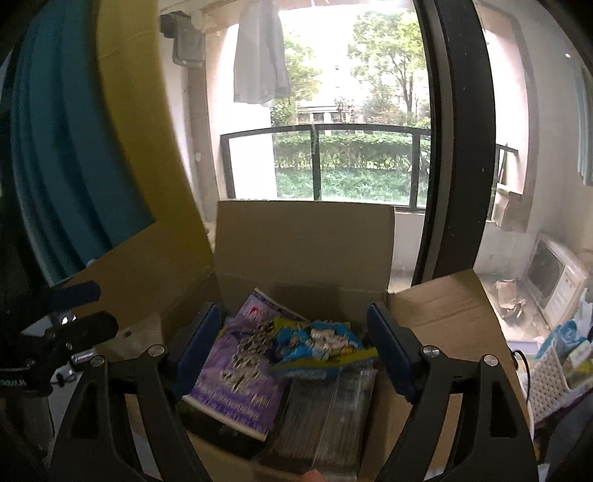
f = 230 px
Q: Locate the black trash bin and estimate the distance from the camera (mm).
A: I can't spot any black trash bin.
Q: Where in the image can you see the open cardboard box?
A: (297,245)
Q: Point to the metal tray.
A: I don't see any metal tray in this image.
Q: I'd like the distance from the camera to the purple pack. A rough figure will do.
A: Its depth is about 213 mm.
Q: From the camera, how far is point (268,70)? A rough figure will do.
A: Somewhere near 781 mm.
